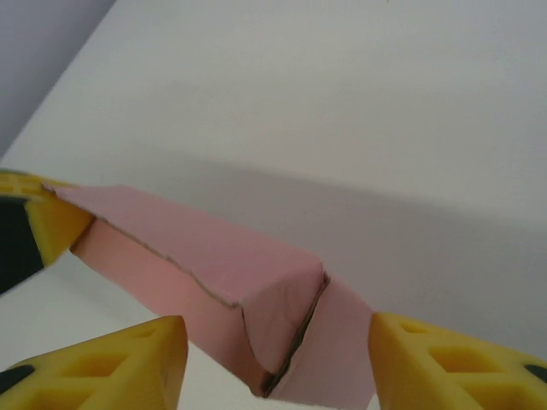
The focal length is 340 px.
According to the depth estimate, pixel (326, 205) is 25 centimeters from the camera.
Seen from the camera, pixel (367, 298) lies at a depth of 21 centimeters.
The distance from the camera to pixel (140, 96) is 43 centimeters.
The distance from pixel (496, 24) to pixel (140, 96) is 39 centimeters.
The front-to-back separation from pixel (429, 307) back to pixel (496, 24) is 6 centimeters.
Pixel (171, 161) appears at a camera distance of 35 centimeters.
